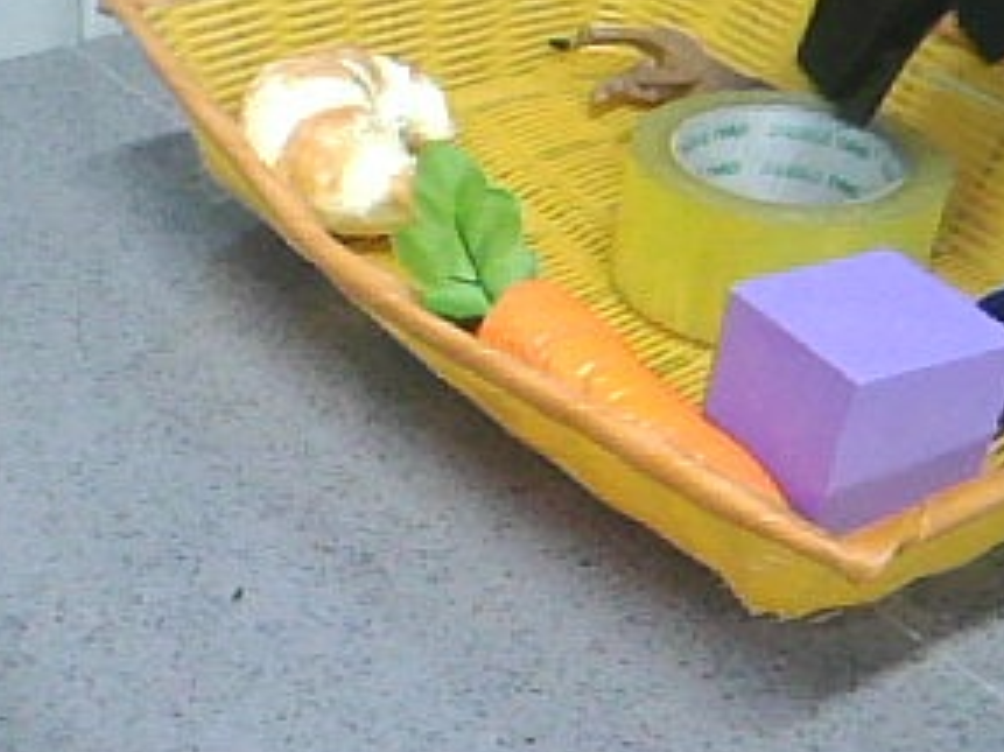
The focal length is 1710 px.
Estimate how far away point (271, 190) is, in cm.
55.7
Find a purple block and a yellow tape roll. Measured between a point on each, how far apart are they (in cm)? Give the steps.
Purple block: pixel (865, 376), depth ≈ 46.5 cm
Yellow tape roll: pixel (711, 225), depth ≈ 56.8 cm
Offset across the image ≈ 6.7 cm
Depth offset = 56.8 - 46.5 = 10.3 cm
Distance = sqrt(offset across the image^2 + depth offset^2) = sqrt(6.7^2 + 10.3^2) = 12.3 cm
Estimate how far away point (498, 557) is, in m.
0.515
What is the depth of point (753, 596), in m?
0.461
